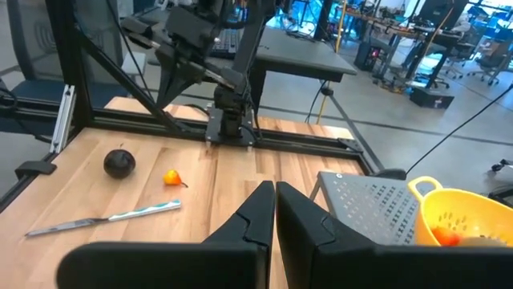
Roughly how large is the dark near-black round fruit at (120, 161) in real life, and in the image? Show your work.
Actual size ≈ 5.5 cm
Opposite edges: (108, 174), (129, 153)
Size in the image = √((129 − 108)² + (174 − 153)²) = 30 px
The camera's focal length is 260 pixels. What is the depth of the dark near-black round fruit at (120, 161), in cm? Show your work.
Distance from the camera = focal length × actual size / size in the image = 260 × 5.5 / 30 = 47.7 cm
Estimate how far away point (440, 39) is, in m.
3.754
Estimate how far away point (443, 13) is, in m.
3.566
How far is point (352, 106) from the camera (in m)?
3.440
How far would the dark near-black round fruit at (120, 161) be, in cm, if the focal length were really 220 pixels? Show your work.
Distance from the camera = focal length × actual size / size in the image = 220 × 5.5 / 30 = 40.3 cm
